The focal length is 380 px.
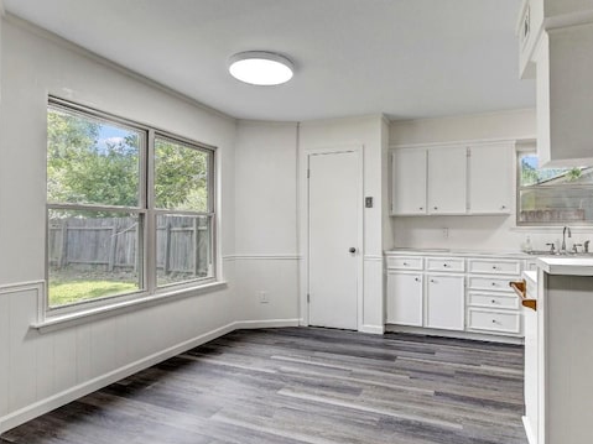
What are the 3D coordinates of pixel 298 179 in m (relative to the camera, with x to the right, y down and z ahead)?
(0.04, -0.51, 4.56)

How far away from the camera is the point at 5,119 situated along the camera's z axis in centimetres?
232

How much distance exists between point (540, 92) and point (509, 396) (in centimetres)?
203

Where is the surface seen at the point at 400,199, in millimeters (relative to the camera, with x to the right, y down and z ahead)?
(1238, -263, 4377)

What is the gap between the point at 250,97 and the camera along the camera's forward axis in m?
3.67

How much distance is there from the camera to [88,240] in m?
2.93

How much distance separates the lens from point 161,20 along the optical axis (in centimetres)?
235

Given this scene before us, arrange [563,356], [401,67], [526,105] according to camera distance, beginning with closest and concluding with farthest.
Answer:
[563,356] → [401,67] → [526,105]

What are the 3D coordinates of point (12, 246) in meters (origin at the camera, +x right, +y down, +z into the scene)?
(-1.68, 0.15, 2.38)

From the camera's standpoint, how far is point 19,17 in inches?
93.7

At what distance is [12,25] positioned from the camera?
2.37 m

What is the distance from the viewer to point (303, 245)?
14.8 feet

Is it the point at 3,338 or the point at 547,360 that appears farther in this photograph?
the point at 3,338

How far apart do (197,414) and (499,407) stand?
1.96 meters

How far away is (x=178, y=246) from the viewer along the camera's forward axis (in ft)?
12.4

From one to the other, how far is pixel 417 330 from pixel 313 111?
269 cm

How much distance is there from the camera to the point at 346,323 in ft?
14.2

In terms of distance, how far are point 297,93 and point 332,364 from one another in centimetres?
247

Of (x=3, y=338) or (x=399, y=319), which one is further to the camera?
(x=399, y=319)

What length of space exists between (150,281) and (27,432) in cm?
134

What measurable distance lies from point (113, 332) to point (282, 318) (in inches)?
78.4

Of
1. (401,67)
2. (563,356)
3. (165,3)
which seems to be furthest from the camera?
(401,67)
